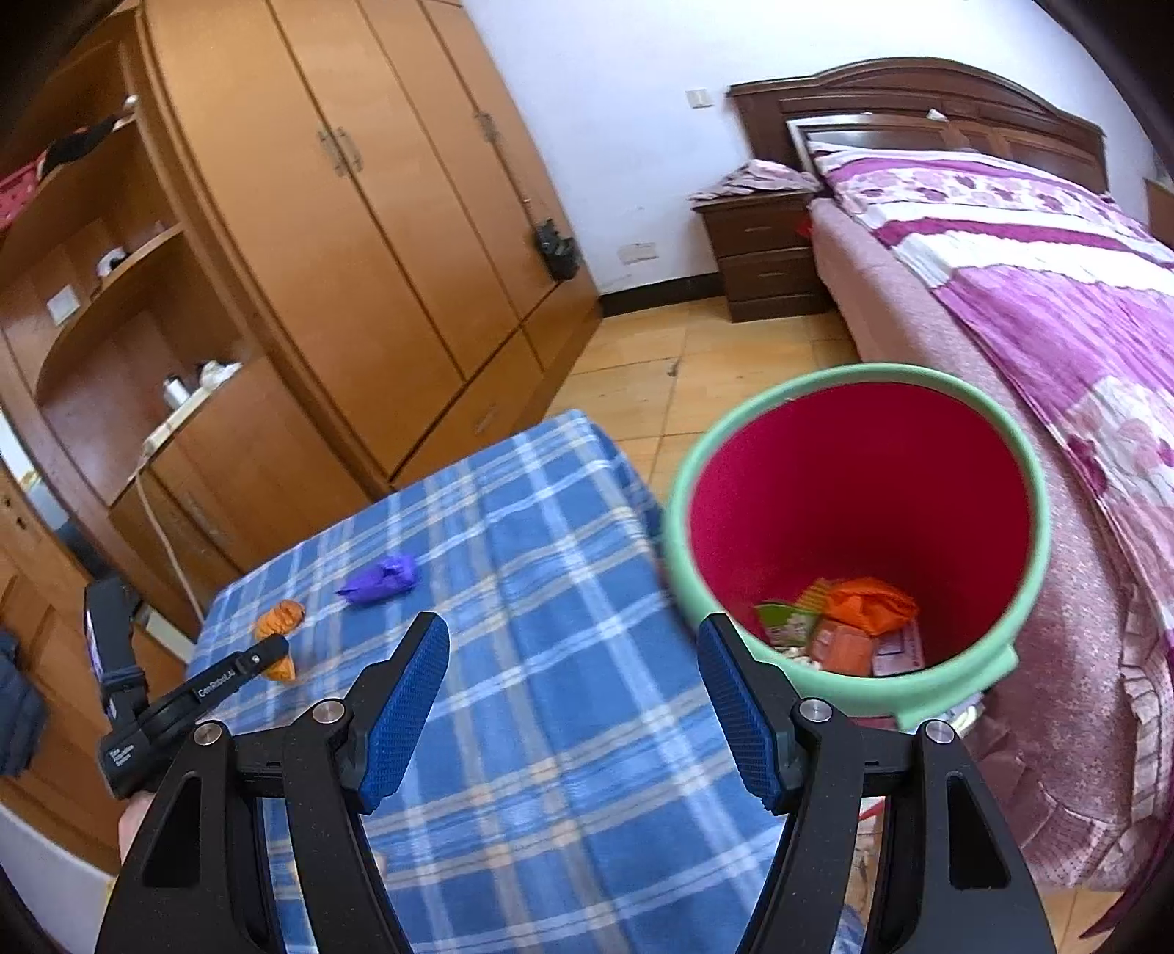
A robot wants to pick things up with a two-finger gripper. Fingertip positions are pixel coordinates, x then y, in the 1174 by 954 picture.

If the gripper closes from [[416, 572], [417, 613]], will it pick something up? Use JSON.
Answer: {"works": false, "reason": "finger_hits_object"}

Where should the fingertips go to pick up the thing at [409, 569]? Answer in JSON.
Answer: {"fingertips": [[343, 608], [423, 565]]}

